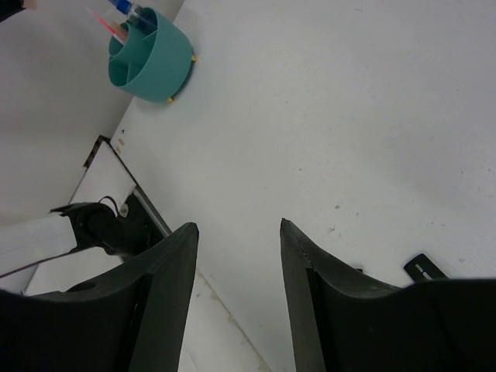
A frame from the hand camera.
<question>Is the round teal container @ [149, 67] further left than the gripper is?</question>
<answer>Yes</answer>
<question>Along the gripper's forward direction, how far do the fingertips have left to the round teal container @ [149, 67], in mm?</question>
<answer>Along the tool axis, the round teal container @ [149, 67] sits beyond the tool tip by 387 millimetres.</answer>
